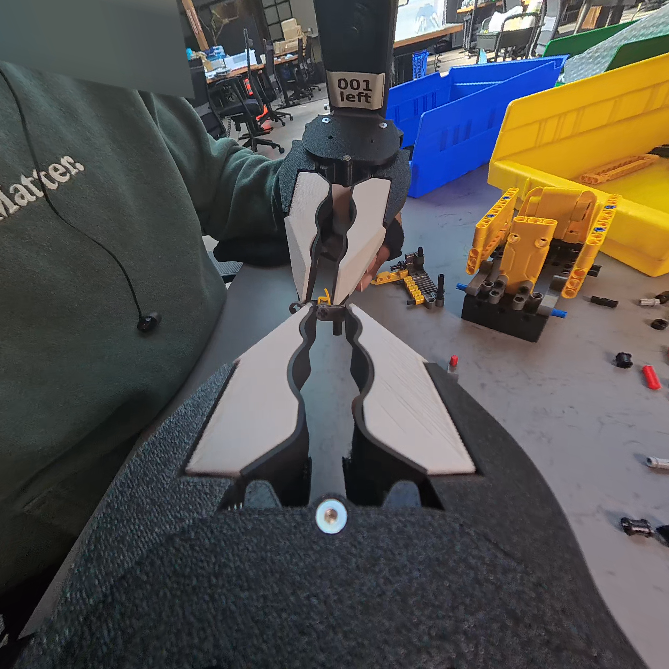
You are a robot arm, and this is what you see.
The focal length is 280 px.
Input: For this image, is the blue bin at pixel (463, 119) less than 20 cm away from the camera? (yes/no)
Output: No.
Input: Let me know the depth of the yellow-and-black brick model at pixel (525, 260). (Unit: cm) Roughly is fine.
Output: 19 cm.
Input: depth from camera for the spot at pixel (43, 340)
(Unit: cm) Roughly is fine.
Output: 17 cm.
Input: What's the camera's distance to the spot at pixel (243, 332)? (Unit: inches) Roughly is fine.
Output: 11 in.
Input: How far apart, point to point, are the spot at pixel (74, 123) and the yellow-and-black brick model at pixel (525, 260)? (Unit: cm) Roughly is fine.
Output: 34 cm.
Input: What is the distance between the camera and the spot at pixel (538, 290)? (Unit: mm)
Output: 208 mm.
